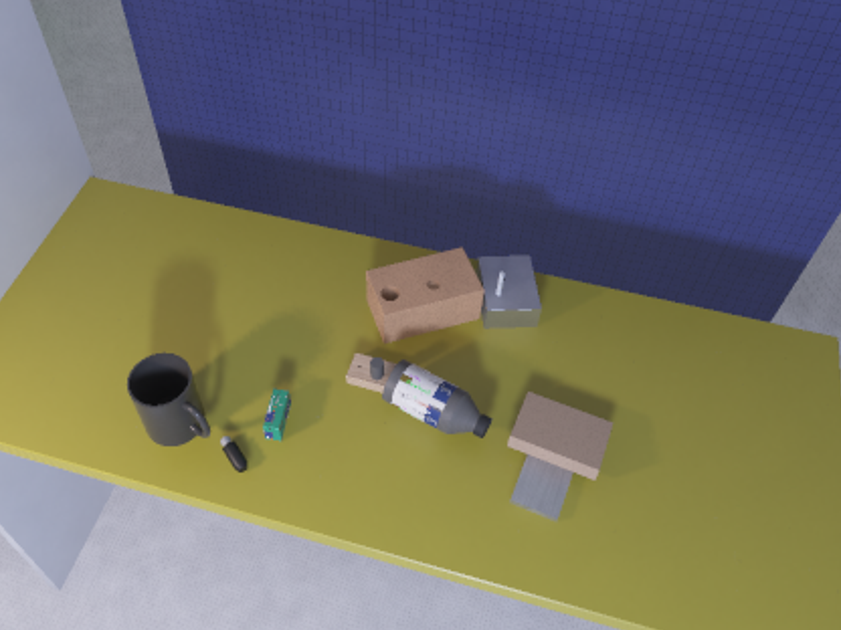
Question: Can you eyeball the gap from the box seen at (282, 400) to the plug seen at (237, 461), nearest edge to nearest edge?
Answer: around 3.7cm

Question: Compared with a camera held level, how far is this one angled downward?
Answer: around 53 degrees

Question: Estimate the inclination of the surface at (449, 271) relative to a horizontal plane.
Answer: around 0 degrees

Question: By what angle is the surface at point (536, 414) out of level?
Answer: around 8 degrees

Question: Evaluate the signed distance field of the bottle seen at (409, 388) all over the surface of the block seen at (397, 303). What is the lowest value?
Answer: around 6.2cm

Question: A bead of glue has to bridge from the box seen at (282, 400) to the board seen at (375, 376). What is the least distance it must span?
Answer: around 8.4cm

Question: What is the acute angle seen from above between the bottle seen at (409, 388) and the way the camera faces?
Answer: around 63 degrees

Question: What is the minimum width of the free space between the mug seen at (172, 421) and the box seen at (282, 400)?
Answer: around 6.8cm

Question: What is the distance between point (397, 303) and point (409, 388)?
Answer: around 13.5cm

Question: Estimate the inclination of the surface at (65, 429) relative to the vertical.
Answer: around 90 degrees

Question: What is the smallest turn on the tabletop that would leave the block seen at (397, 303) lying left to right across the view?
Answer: around 20 degrees

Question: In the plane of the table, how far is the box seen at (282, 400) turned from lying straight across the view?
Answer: around 83 degrees

